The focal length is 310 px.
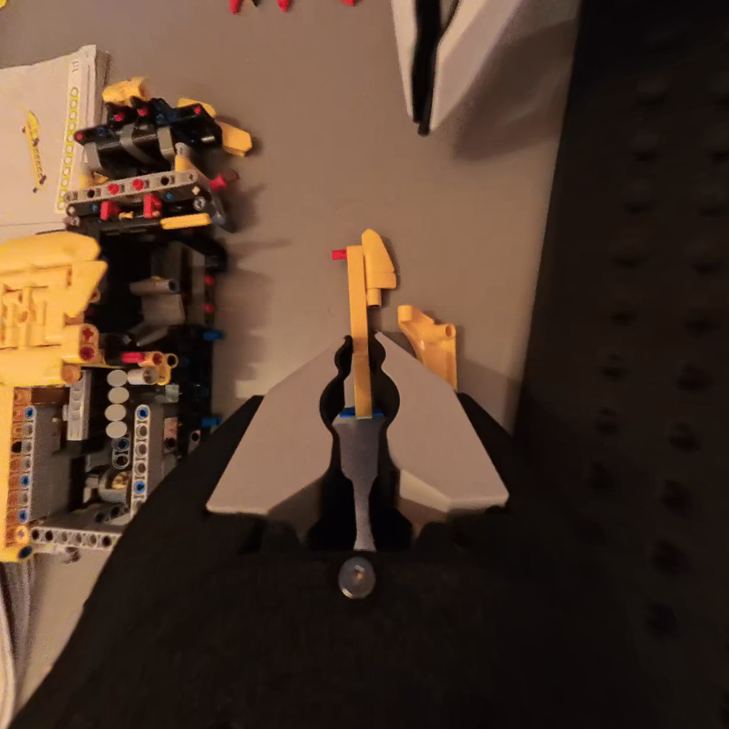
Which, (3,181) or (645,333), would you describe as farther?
(3,181)

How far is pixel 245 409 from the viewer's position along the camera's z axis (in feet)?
0.29

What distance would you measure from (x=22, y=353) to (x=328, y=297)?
0.13 m

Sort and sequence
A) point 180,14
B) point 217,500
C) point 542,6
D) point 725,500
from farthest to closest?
point 180,14 > point 542,6 > point 725,500 > point 217,500

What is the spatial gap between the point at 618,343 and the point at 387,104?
0.540 feet

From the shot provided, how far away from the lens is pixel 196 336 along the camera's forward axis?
0.17 metres

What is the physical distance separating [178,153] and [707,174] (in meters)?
0.23

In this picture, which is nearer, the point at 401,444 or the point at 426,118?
the point at 401,444

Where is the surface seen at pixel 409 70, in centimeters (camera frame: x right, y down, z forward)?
(1.7, -10.9, 11.4)

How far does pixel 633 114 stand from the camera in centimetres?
12.2

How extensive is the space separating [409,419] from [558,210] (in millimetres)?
120

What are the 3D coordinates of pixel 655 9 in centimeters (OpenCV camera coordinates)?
(11.7, -14.3, 12.3)

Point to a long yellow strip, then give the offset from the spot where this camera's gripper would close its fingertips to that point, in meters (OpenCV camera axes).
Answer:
[358,315], offset (-0.003, -0.010, -0.002)

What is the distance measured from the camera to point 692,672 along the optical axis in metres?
0.10

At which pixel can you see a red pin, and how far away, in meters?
(338, 254), 0.156 meters

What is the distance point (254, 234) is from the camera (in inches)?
7.02

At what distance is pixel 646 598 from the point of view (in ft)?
0.35

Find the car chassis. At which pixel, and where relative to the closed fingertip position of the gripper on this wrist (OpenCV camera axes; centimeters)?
(130,315), offset (-12.5, -1.2, 1.1)

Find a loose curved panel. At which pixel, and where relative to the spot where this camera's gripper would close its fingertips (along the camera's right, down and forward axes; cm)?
[432, 341], offset (3.2, 0.4, -0.8)

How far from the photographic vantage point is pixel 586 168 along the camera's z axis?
12.7 cm

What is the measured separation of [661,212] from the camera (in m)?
0.12
